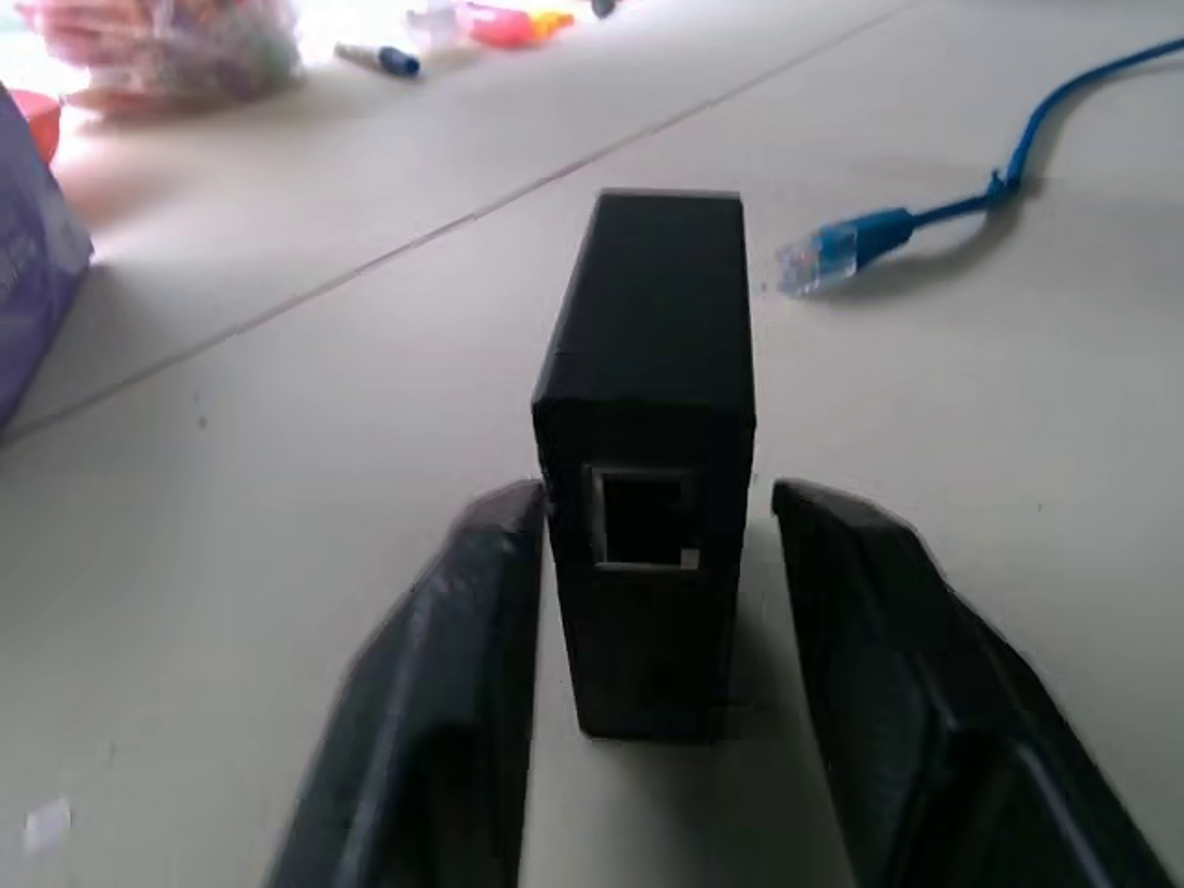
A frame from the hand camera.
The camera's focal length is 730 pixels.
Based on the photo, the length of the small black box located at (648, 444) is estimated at 82 millimeters.
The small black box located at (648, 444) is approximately 23 millimeters in width.
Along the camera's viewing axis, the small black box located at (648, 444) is 79 millimeters out.
